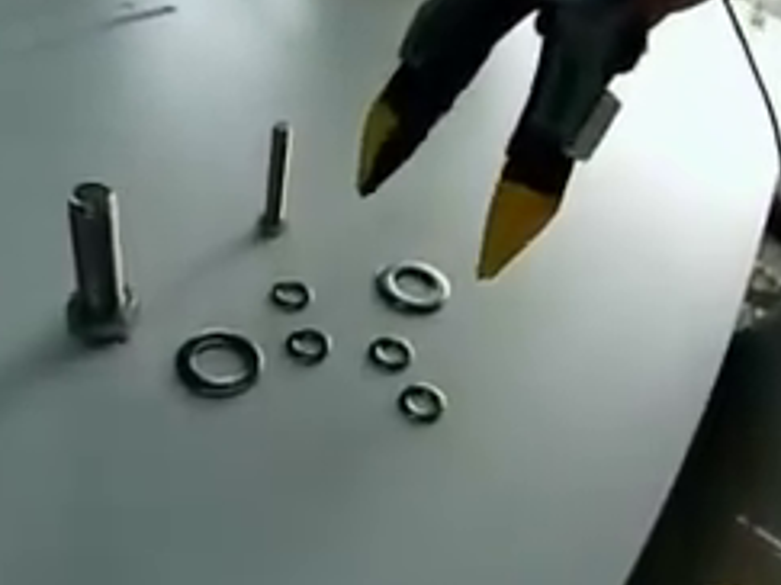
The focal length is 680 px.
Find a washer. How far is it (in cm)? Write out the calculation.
Location: (213, 342)
Opposite edges: (178, 364), (261, 364)
Apparent size = 261 - 178 = 83 px
Physical size ≈ 3.4 cm
Distance from the camera = focal length · physical size / apparent size = 680 · 3.4 / 83 = 27.9 cm
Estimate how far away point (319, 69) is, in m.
0.54
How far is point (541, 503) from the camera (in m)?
0.24
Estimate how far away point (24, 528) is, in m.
0.21
